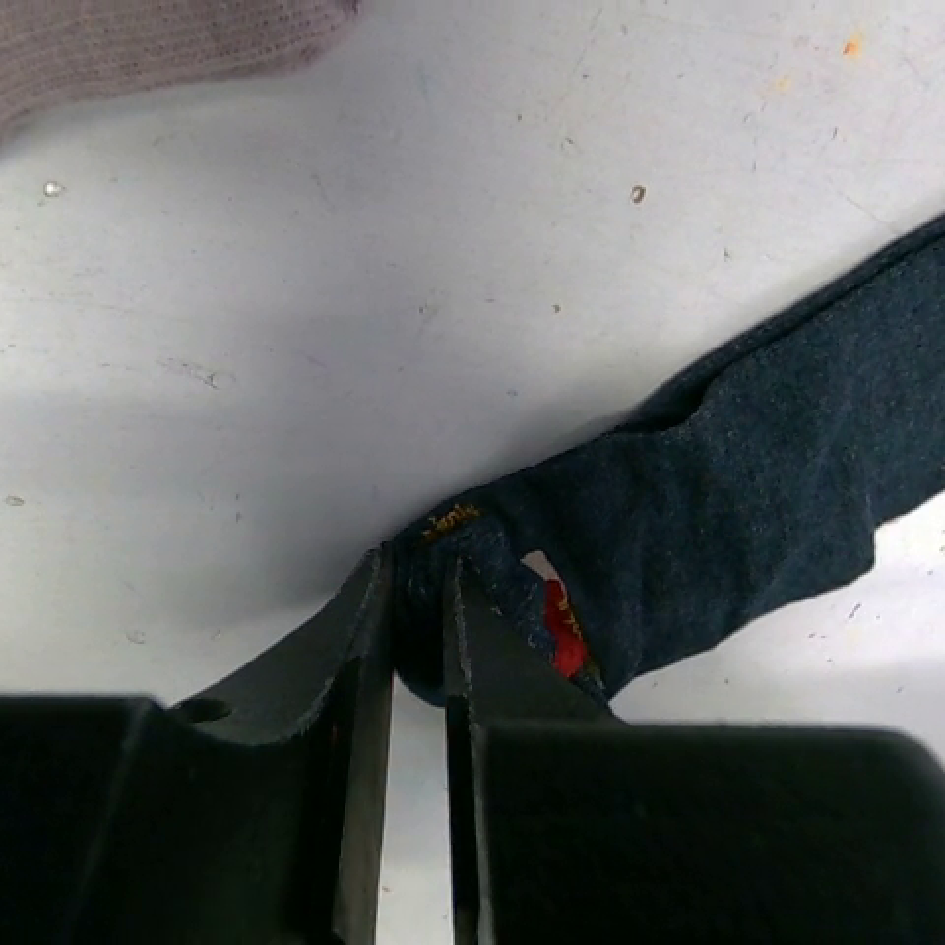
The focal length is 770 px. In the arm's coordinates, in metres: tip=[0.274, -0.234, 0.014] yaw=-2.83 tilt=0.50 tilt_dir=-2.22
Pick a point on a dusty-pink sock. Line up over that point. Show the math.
Dusty-pink sock: pixel (24, 79)
Spot straight below the gripper: (423, 569)
Error right in the image ≈ -0.045 m
Error up in the image ≈ 0.088 m
Image right, in the arm's axes = (cos(yaw), sin(yaw)) = (cos(-2.83), sin(-2.83)) = (-0.952, -0.307)
Image up, in the arm's axes = (-sin(yaw), cos(yaw)) = (0.307, -0.952)
Move = error right · image right + error up · image up = -0.045 · (-0.952, -0.307) + 0.088 · (0.307, -0.952) = (0.070, -0.070) m
Target = tip + move = (0.274, -0.234) + (0.070, -0.070) = (0.344, -0.304) m
Distance to move = √(0.070² + (-0.070)²) = 0.099 m
Lined up before moving (within 0.02 m)? 0.099 ≥ 0.02, so no
